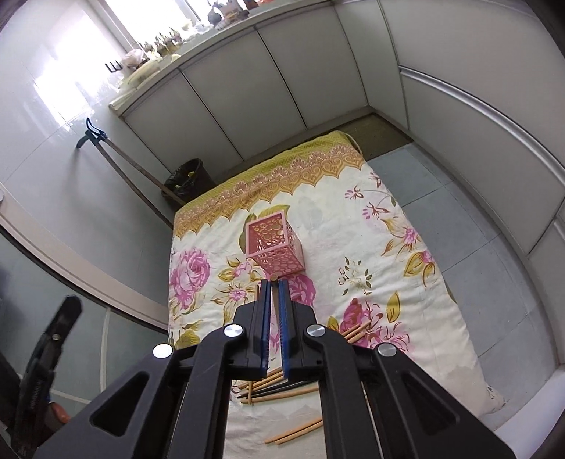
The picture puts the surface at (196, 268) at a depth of 55 cm.
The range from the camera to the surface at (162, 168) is 113 cm.
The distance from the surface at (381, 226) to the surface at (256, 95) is 94 cm.
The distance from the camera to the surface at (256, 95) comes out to 99 cm.
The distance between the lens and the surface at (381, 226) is 42 cm.
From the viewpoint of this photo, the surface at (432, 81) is 50 cm away.
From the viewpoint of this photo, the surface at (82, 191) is 56 cm away.
